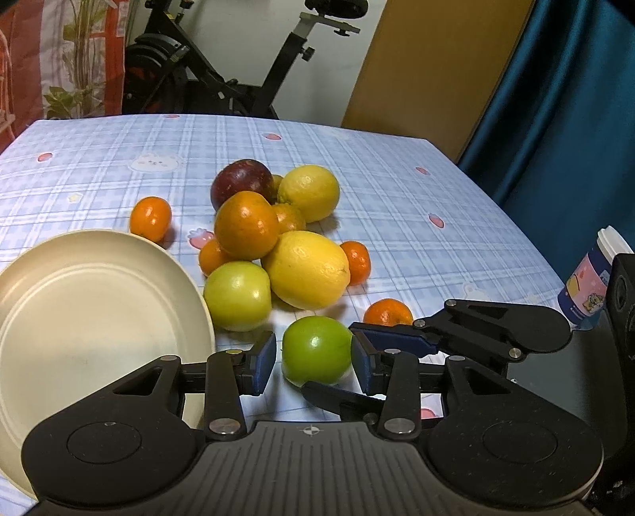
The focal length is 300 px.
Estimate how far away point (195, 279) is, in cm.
21.7
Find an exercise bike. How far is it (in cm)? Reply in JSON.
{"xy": [159, 58], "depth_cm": 79.5}
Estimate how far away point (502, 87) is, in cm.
50.0
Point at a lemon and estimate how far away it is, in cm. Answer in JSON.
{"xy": [307, 267], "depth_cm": 19.3}
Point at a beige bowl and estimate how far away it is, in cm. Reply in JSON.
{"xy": [95, 303], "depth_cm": 16.9}
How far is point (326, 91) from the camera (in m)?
1.139
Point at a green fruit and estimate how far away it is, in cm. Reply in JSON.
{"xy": [237, 293], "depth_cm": 17.4}
